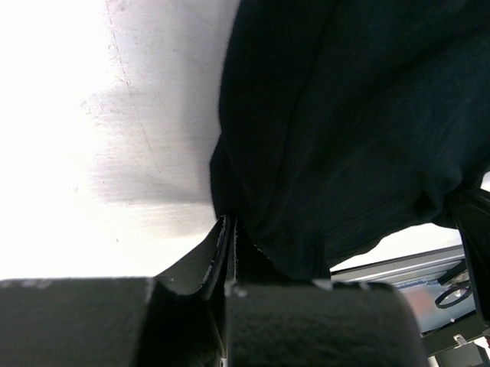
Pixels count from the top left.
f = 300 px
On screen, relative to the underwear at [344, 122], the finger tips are lower.
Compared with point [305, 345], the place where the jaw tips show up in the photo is higher.
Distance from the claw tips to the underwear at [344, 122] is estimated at 0.07 m.
